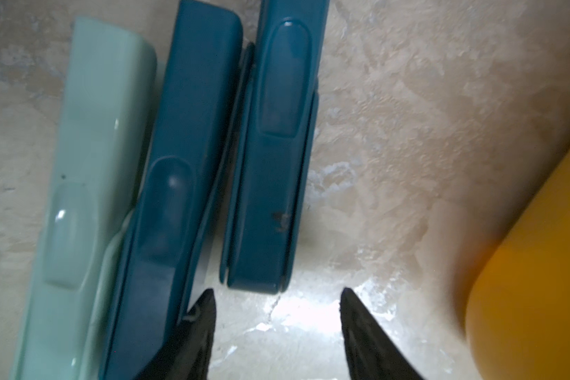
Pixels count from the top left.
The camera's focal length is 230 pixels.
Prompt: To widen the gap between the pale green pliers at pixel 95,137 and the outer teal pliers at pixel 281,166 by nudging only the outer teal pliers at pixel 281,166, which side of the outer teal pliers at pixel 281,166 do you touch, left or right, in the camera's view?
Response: Left

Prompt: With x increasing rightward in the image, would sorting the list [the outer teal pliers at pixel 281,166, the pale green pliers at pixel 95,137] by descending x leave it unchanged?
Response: Yes

